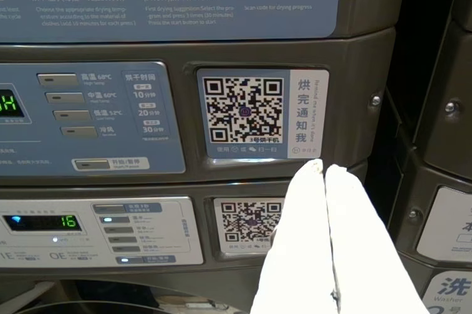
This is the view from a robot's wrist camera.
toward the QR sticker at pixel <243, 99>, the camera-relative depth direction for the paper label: closer
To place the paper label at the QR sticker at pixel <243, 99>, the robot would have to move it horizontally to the left in the image.
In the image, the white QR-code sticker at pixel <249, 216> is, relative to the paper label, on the left.
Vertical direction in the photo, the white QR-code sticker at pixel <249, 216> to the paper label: down.
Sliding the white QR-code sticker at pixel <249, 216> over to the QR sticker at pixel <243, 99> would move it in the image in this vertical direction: up.
